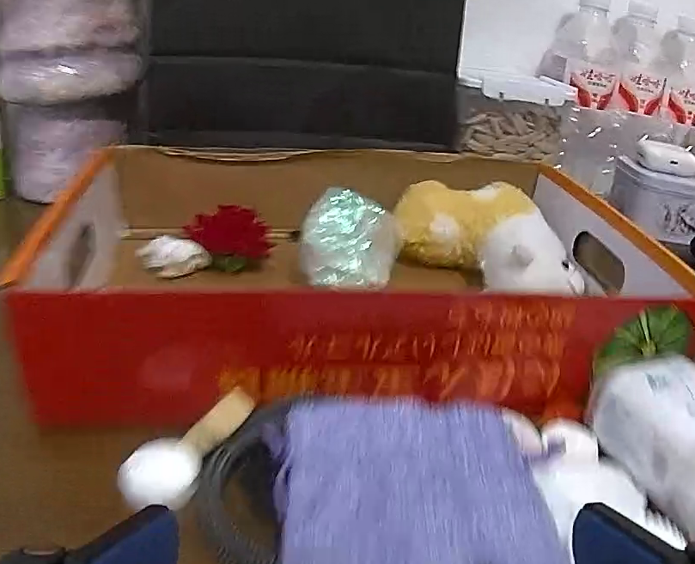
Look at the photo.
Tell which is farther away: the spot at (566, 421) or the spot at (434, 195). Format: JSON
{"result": "spot at (434, 195)"}

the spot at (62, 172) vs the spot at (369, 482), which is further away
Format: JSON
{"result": "spot at (62, 172)"}

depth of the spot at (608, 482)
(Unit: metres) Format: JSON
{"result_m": 0.231}

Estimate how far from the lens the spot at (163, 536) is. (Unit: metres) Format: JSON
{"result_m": 0.124}

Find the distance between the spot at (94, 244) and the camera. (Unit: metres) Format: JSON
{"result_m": 0.376}

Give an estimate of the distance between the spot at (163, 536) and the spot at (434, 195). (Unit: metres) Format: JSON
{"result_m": 0.349}

